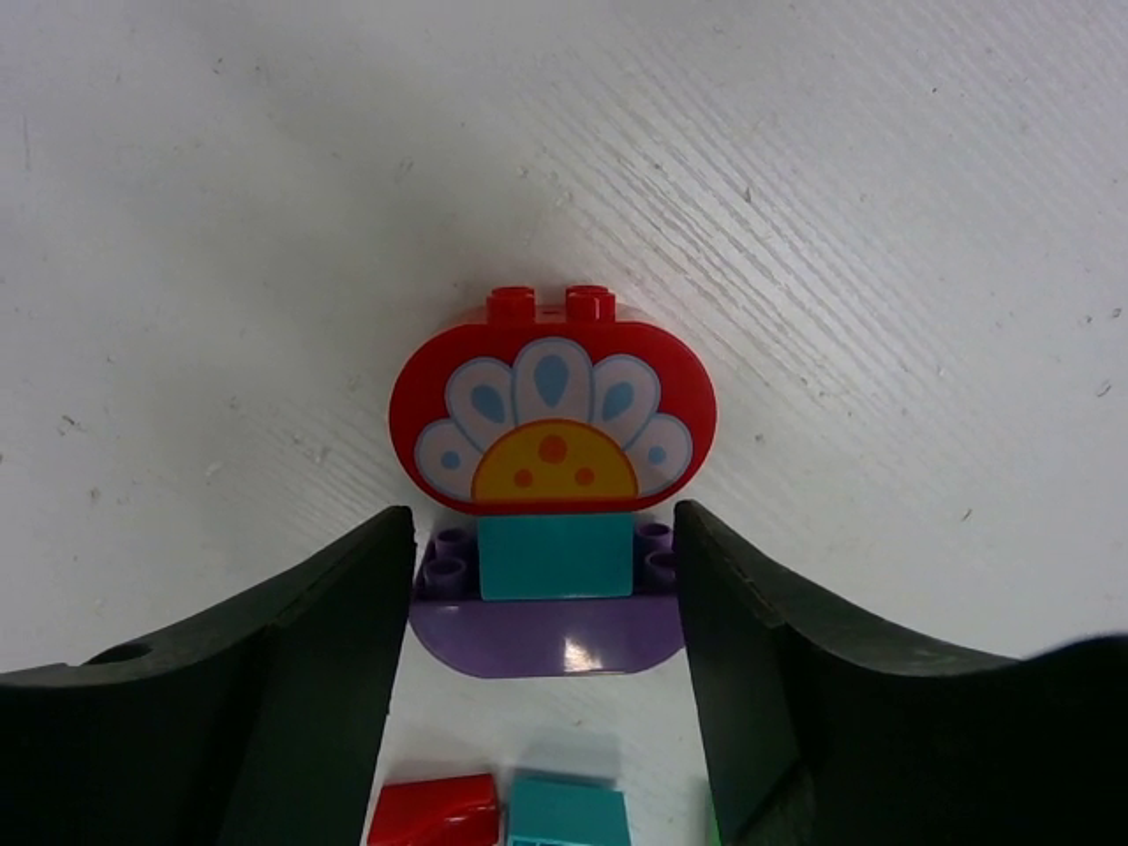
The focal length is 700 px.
Operator: The teal lego near 538,556 length?
Robot: Approximately 3.1 cm
Operator: Range to the purple lego near 519,638?
Robot: Approximately 14.8 cm
Operator: How far is the teal lego near 538,556 from the purple lego near 519,638?
Robot: Approximately 2.0 cm
Operator: camera to the teal lego near 538,556 distance pls
Robot: Approximately 14.2 cm
